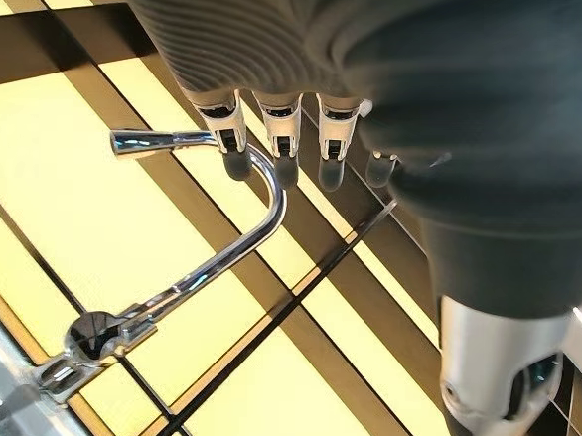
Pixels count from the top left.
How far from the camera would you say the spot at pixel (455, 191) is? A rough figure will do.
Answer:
Roughly 6 cm.
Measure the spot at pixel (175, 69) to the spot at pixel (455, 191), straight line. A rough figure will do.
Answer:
Roughly 8 cm.
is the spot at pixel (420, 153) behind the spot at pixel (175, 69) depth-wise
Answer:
No.
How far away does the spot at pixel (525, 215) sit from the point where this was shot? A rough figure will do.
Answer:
Roughly 6 cm.
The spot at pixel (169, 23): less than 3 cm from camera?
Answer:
No.
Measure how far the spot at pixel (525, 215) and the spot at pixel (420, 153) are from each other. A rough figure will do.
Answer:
Roughly 2 cm.
